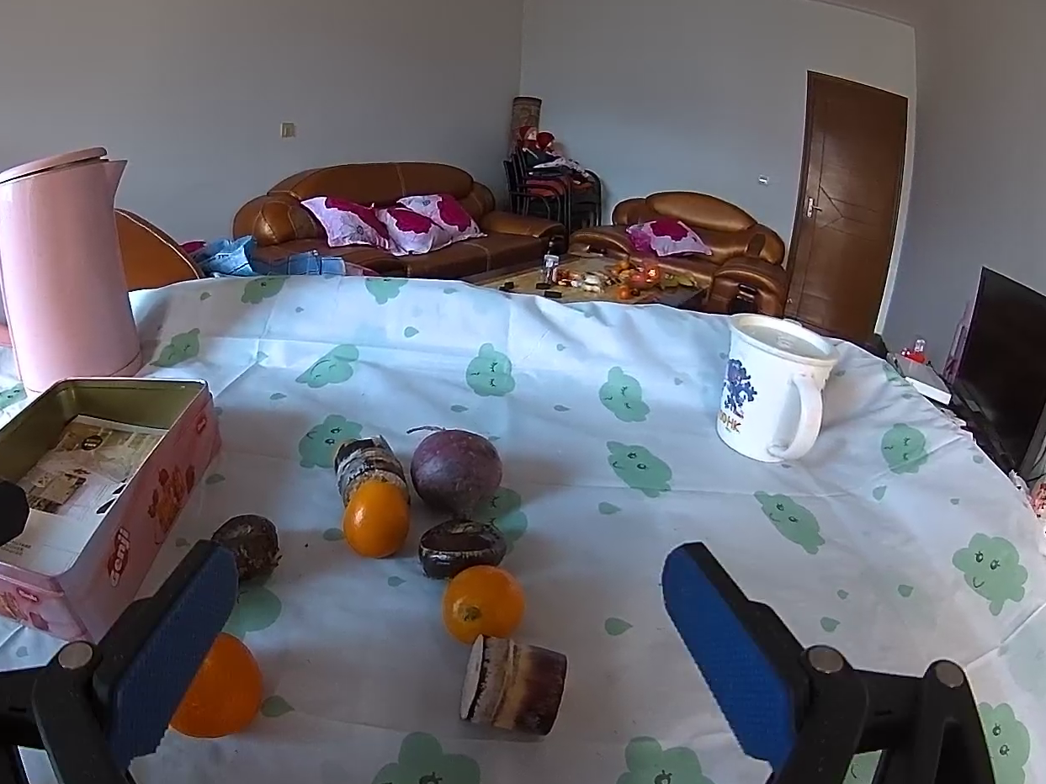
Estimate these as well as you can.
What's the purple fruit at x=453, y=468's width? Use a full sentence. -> The width across the purple fruit at x=453, y=468 works out to 49 millimetres.
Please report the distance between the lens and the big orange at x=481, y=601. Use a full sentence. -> As far as I can tell, the big orange at x=481, y=601 is 200 millimetres from the camera.
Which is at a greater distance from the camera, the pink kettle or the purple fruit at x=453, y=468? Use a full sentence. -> As for the pink kettle and the purple fruit at x=453, y=468, the farther away is the pink kettle.
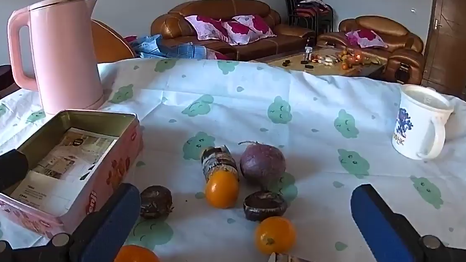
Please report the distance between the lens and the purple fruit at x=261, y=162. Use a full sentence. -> As far as I can tell, the purple fruit at x=261, y=162 is 268 millimetres from the camera.
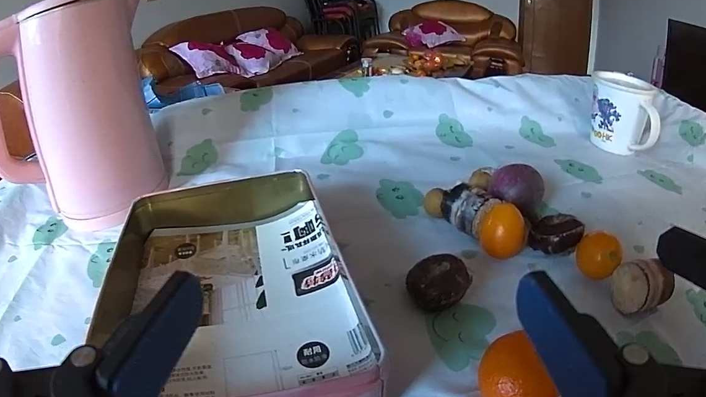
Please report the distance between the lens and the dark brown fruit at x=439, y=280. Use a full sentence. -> As far as I can tell, the dark brown fruit at x=439, y=280 is 220 millimetres from the camera.
